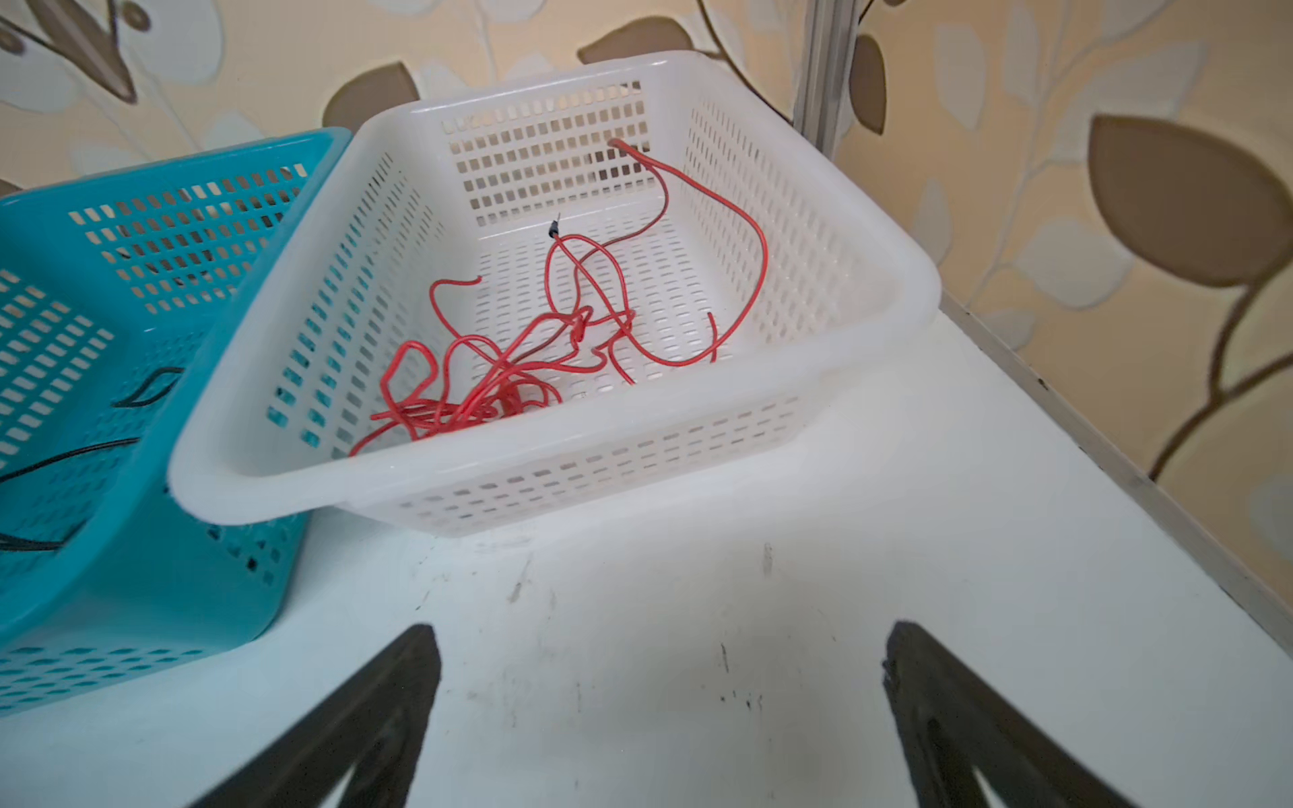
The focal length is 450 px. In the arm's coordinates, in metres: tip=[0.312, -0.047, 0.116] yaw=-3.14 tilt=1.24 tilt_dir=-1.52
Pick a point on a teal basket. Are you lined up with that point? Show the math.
Teal basket: at (132, 587)
Going straight down, the gripper lands at: (691, 749)
Offset right in the image ≈ -0.173 m
Offset up in the image ≈ 0.027 m
Image right, in the arm's axes = (cos(yaw), sin(yaw)) = (cos(-3.14), sin(-3.14)) = (-1.000, -0.002)
Image up, in the arm's axes = (-sin(yaw), cos(yaw)) = (0.002, -1.000)
Move = offset right × image right + offset up × image up = -0.173 × (-1.000, -0.002) + 0.027 × (0.002, -1.000) = (0.173, -0.027) m
New position = tip + move = (0.312, -0.047) + (0.173, -0.027) = (0.485, -0.074) m
Length of the move = √(0.173² + (-0.027)²) = 0.175 m
Lined up (within 0.02 m)? 0.175 ≥ 0.02, so no
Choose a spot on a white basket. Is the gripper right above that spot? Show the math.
White basket: at (451, 183)
Going straight down, the gripper lands at: (691, 749)
Offset right in the image ≈ -0.187 m
Offset up in the image ≈ 0.359 m
Image right, in the arm's axes = (cos(yaw), sin(yaw)) = (cos(-3.14), sin(-3.14)) = (-1.000, -0.002)
Image up, in the arm's axes = (-sin(yaw), cos(yaw)) = (0.002, -1.000)
Move = offset right × image right + offset up × image up = -0.187 × (-1.000, -0.002) + 0.359 × (0.002, -1.000) = (0.188, -0.359) m
New position = tip + move = (0.312, -0.047) + (0.188, -0.359) = (0.500, -0.406) m
Length of the move = √(0.188² + (-0.359)²) = 0.405 m
Lined up (within 0.02 m)? 0.405 ≥ 0.02, so no
